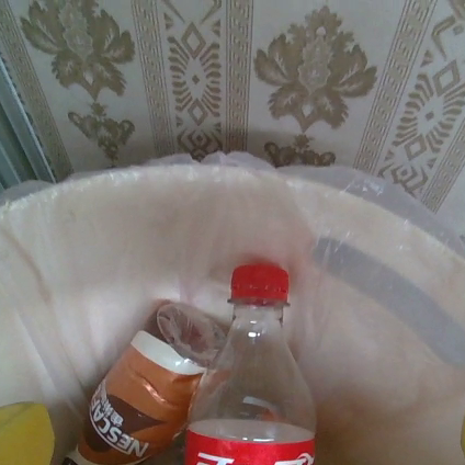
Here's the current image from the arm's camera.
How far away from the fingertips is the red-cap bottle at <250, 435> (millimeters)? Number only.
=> 95
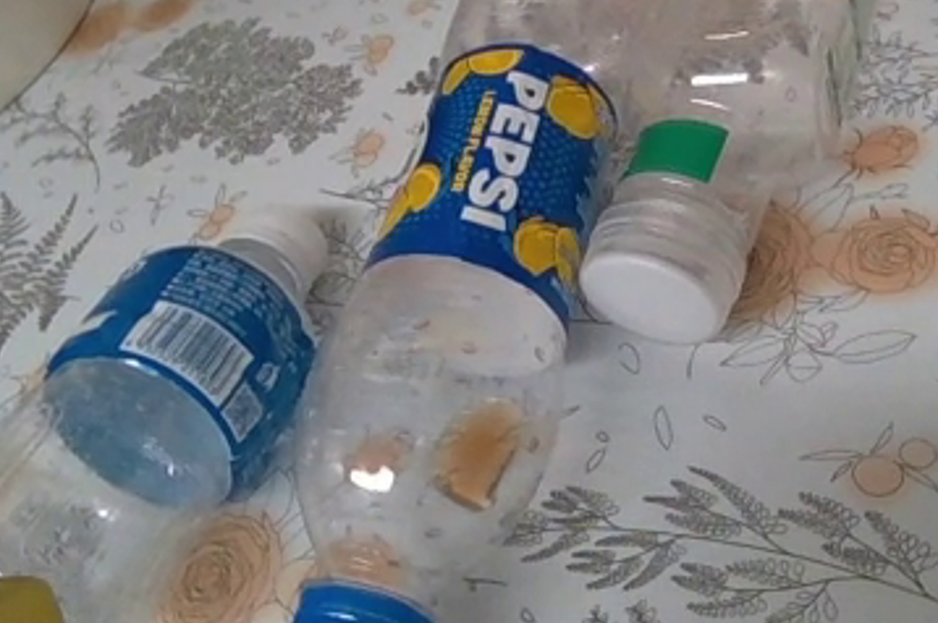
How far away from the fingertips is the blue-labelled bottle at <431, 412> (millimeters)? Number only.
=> 133
